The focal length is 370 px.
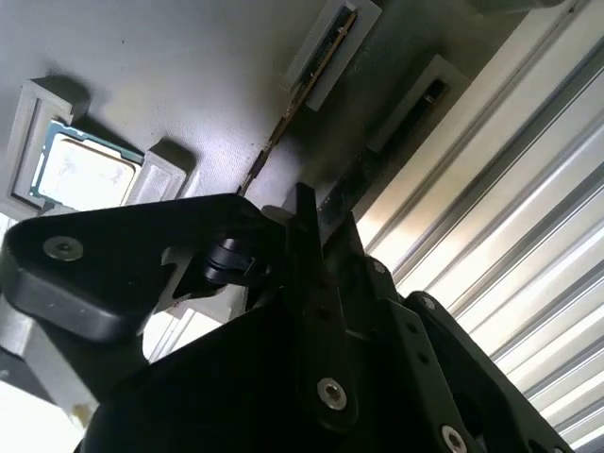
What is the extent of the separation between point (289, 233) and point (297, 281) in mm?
27

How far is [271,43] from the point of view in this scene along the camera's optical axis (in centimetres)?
13.1

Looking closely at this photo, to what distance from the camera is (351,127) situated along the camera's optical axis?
0.145 m

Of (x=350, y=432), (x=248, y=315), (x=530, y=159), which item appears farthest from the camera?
(x=530, y=159)

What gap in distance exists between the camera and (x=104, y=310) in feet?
0.213

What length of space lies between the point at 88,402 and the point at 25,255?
0.028 meters

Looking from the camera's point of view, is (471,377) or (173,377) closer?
(173,377)

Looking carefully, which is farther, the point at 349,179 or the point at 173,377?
the point at 349,179

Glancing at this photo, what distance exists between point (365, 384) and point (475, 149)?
0.379 feet

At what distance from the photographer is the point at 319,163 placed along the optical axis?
152 mm

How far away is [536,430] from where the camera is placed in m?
0.078

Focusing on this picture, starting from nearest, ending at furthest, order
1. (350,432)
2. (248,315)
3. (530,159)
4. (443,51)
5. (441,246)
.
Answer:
(350,432) → (248,315) → (443,51) → (530,159) → (441,246)

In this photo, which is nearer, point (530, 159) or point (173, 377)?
point (173, 377)

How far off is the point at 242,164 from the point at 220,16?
0.054m

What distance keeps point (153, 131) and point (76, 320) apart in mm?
100

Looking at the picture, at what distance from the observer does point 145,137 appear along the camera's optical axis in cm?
14.9

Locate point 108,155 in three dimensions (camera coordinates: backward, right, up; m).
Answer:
(-0.148, -0.077, 0.028)

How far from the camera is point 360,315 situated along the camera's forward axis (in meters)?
0.099

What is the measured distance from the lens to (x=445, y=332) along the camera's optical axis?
10.3 cm

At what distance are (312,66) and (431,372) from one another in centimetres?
10.5

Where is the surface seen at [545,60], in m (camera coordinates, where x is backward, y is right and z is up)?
(-0.136, 0.090, 0.061)

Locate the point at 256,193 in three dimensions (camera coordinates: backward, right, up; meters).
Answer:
(-0.158, -0.019, 0.013)

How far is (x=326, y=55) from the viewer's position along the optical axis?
12.7 centimetres
